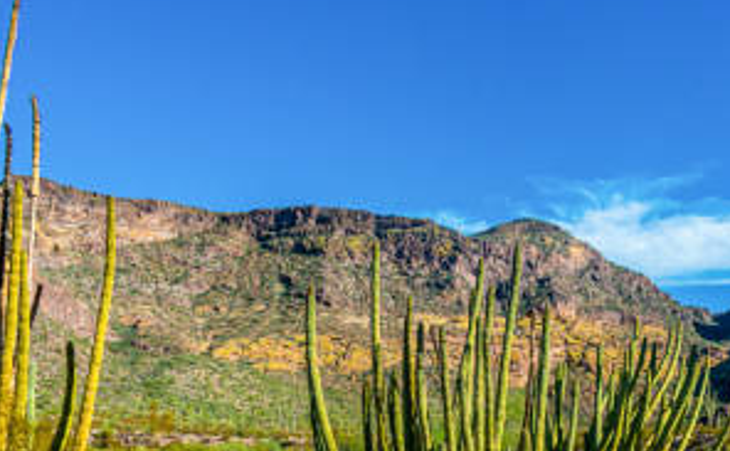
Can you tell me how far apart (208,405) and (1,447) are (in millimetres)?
45906

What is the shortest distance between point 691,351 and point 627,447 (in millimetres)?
2886

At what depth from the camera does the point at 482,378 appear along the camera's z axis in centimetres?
972

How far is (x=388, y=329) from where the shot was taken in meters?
70.9

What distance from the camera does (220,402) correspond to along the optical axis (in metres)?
51.7

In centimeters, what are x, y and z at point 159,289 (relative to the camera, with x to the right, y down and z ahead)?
(-1695, 560, 7627)

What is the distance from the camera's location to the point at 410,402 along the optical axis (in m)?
10.0

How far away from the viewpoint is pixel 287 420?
49.8 m

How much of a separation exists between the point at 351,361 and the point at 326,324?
21.3 feet

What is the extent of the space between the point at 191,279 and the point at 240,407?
102 ft

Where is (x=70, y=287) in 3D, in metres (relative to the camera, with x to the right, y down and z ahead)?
(-22.40, 4.99, 71.34)

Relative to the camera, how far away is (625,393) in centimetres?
1077

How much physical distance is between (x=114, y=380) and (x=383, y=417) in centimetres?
4508

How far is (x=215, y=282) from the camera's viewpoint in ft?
266

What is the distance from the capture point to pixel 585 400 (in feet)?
161

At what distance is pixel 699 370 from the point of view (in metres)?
12.5

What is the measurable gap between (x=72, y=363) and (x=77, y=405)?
347 mm

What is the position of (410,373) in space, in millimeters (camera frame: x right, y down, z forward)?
(557, 1753, 10055)
